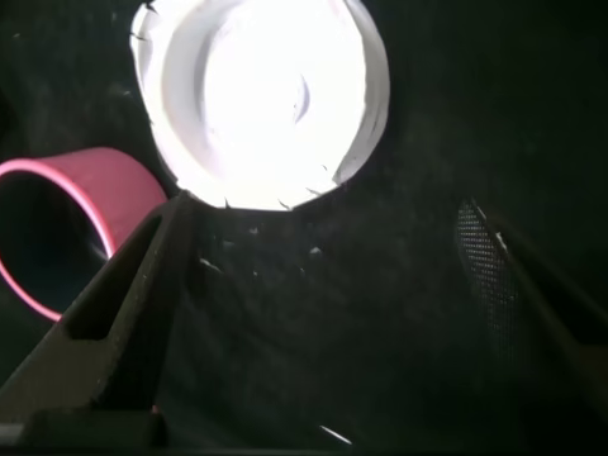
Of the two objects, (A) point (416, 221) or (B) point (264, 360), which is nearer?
(A) point (416, 221)

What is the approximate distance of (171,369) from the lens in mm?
279

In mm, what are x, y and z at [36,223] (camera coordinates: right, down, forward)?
(-154, -2, 231)

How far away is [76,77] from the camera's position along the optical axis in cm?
22.4

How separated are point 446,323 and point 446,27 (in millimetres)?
131

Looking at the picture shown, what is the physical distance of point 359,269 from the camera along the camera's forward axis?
206mm

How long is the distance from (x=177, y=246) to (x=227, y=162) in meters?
0.068

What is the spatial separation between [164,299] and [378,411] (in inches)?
6.94

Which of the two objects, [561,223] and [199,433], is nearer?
[561,223]

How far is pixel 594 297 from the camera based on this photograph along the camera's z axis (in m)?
0.172

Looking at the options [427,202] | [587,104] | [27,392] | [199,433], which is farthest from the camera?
[199,433]

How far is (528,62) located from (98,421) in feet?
0.565

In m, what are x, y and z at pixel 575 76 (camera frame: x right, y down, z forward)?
(0.098, -0.054, 0.150)

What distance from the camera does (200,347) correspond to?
0.861 ft

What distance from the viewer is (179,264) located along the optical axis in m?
0.113

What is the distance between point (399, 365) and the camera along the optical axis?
8.56 inches

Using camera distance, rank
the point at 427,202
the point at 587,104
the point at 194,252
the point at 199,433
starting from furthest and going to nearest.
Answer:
the point at 199,433 → the point at 194,252 → the point at 427,202 → the point at 587,104

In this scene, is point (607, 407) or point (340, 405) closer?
point (607, 407)

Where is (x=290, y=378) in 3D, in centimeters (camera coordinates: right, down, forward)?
(-0.8, 9.0, 24.6)

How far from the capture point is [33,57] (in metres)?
0.229

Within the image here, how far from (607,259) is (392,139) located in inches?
3.86

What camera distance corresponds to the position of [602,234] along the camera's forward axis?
6.44 inches

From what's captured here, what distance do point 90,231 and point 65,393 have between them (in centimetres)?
21.4
